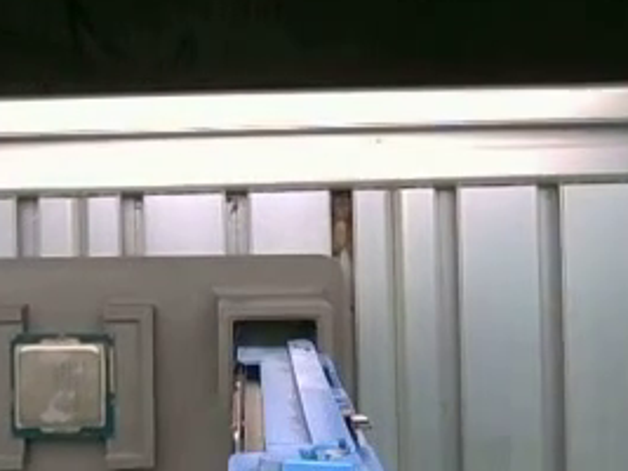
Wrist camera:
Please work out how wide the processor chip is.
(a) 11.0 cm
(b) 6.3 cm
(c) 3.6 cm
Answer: c
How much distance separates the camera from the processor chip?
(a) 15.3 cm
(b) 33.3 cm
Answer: b
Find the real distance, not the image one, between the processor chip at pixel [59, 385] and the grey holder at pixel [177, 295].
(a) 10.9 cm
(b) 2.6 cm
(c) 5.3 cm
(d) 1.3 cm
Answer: c
